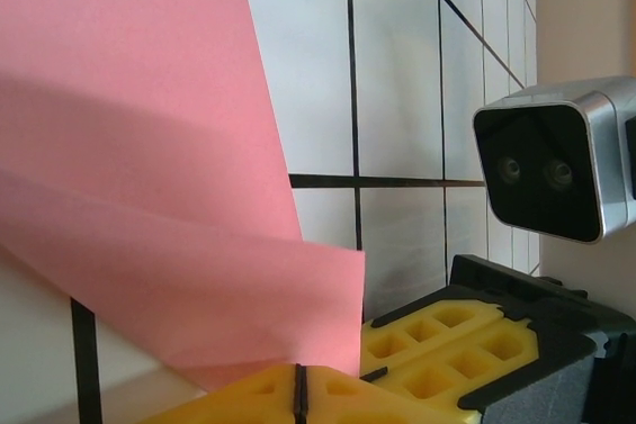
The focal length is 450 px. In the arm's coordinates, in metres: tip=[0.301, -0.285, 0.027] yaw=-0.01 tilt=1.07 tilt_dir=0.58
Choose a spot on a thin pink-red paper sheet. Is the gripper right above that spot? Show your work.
Thin pink-red paper sheet: pixel (108, 142)
Spot straight below the gripper: (236, 372)
Gap right in the image ≈ -0.033 m
Gap up in the image ≈ 0.048 m
Image right, in the arm's axes = (cos(yaw), sin(yaw)) = (cos(-0.01), sin(-0.01)) = (1.000, -0.010)
Image up, in the arm's axes = (-sin(yaw), cos(yaw)) = (0.010, 1.000)
Move = gap right × image right + gap up × image up = -0.033 × (1.000, -0.010) + 0.048 × (0.010, 1.000) = (-0.033, 0.048) m
Target = tip + move = (0.301, -0.285) + (-0.033, 0.048) = (0.268, -0.237) m
Length of the move = √((-0.033)² + 0.048²) = 0.058 m
Lined up (within 0.02 m)? 0.058 ≥ 0.02, so no
